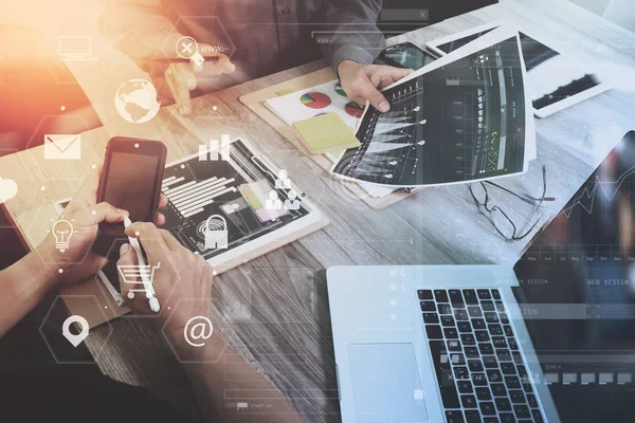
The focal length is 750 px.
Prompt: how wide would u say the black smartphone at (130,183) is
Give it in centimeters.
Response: It measures about 6.5 centimeters.

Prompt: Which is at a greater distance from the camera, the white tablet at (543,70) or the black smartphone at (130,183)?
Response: The white tablet is deeper.

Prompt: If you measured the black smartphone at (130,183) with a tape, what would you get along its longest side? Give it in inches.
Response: Approximately 5.1 inches.

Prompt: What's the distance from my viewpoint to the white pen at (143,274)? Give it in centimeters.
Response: The white pen at (143,274) sits about 76.4 centimeters away.

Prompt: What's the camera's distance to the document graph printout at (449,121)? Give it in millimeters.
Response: Somewhere near 852 millimeters.

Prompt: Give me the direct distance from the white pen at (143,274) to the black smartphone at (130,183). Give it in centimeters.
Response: The distance is about 10.0 centimeters.

